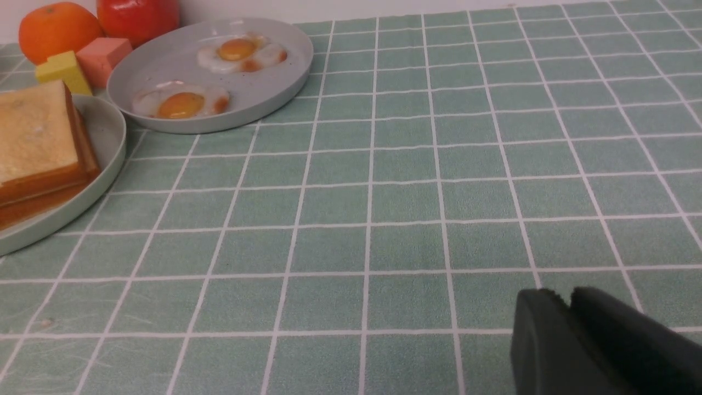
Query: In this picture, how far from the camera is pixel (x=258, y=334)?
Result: The range from the camera to pixel (x=258, y=334) is 27 centimeters.
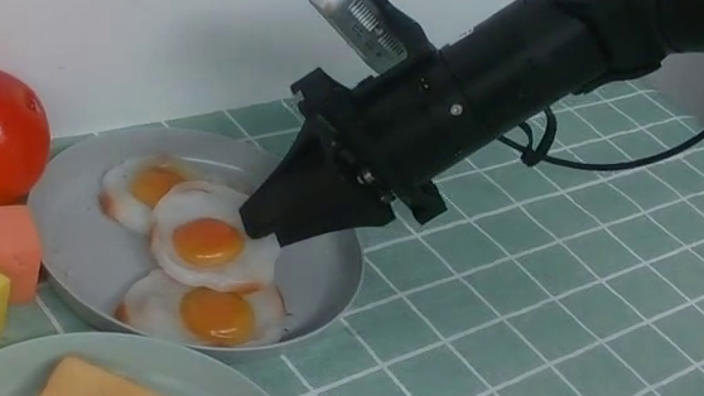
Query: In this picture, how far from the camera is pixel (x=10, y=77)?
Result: The range from the camera to pixel (x=10, y=77) is 61 centimeters.
